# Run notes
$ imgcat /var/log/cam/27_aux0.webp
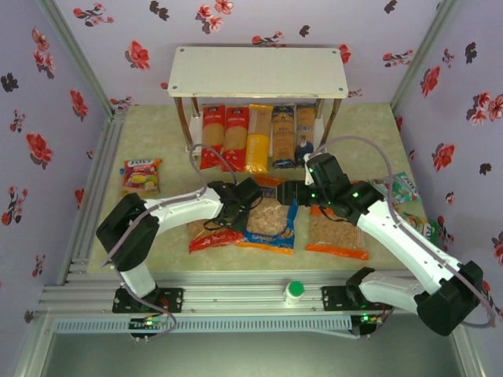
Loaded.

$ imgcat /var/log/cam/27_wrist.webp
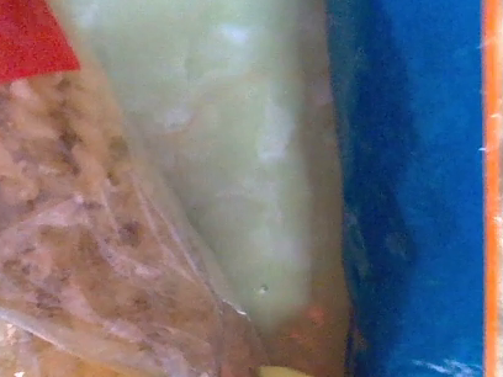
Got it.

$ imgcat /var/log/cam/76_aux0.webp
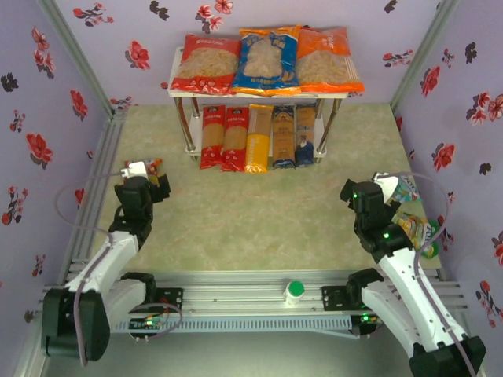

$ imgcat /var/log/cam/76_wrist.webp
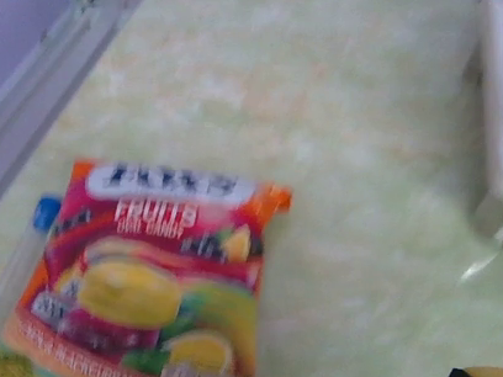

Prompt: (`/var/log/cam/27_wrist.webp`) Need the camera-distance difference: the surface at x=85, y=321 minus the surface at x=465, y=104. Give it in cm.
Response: 3.1cm

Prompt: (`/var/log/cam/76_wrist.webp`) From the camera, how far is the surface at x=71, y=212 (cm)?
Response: 25.8cm

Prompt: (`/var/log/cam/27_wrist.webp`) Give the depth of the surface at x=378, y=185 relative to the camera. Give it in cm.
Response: 8.9cm

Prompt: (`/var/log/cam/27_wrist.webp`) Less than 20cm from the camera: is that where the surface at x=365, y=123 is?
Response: Yes

